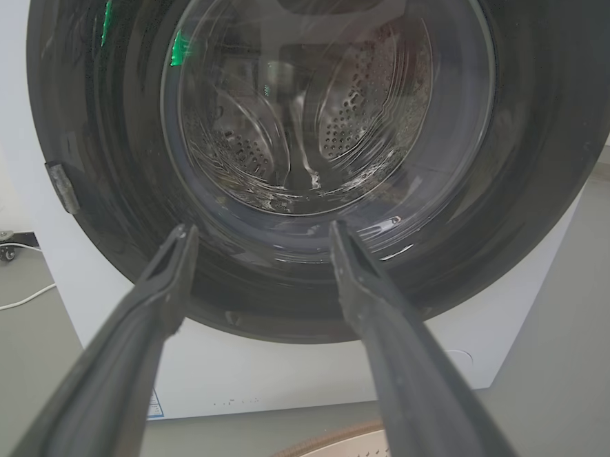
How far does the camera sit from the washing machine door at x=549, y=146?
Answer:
12.7 inches.
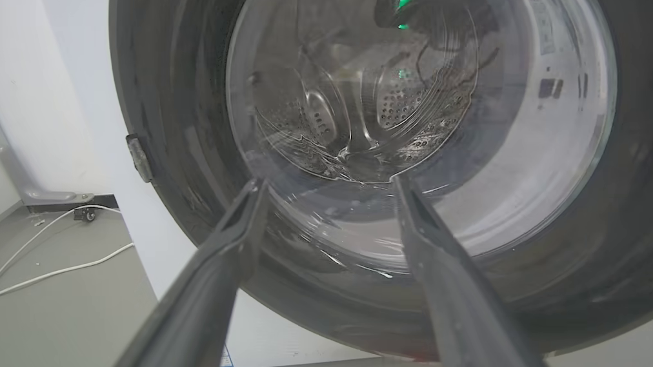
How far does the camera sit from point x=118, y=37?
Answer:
10.3 inches.
